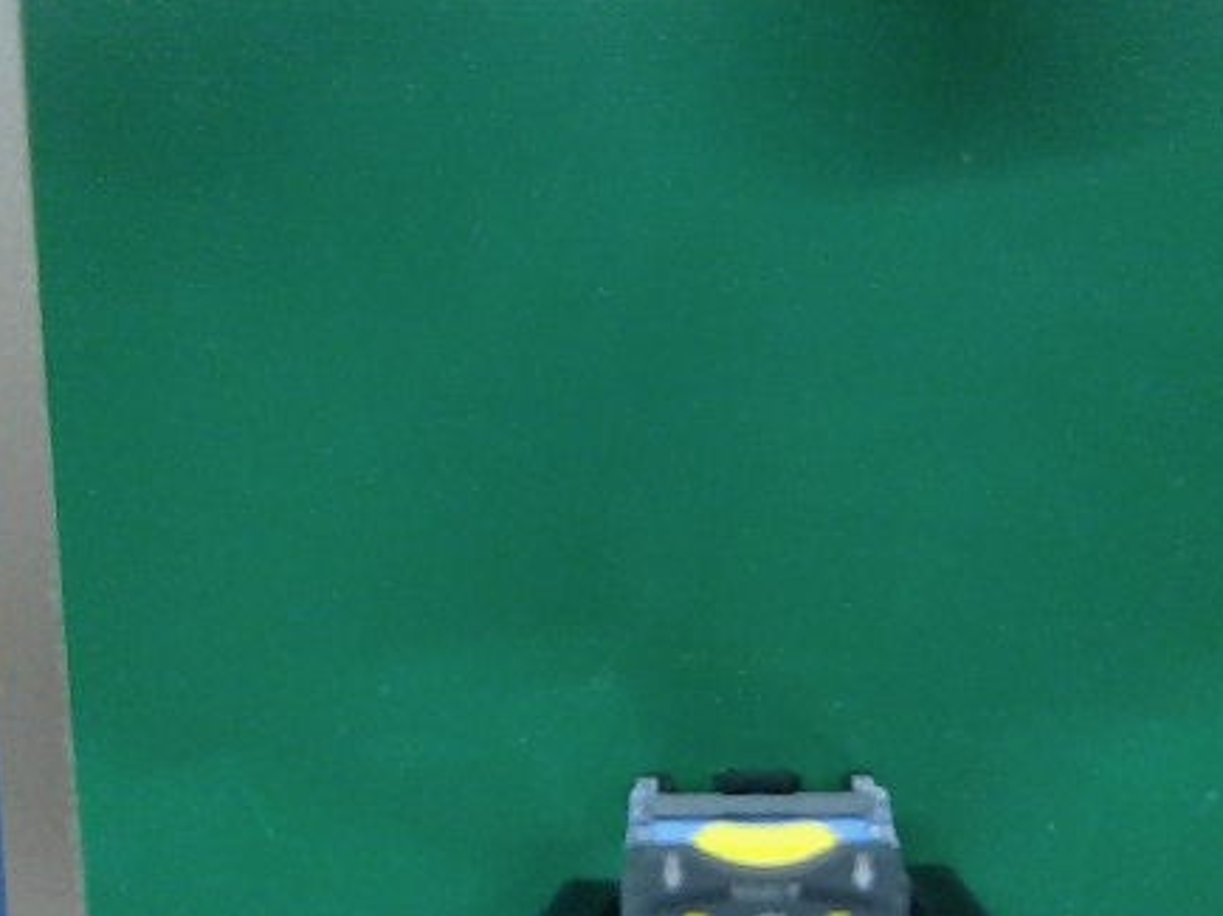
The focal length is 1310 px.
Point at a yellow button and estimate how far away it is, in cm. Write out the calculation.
Location: (734, 841)
Edges: (694, 844), (835, 844)
Span in pixels = 835 - 694 = 141 px
Real span ≈ 1.5 cm
Distance = focal length × real span / span in pixels = 1310 × 1.5 / 141 = 13.9 cm
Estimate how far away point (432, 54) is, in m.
0.149
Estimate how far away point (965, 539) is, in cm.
15.5
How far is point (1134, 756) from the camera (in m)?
0.156
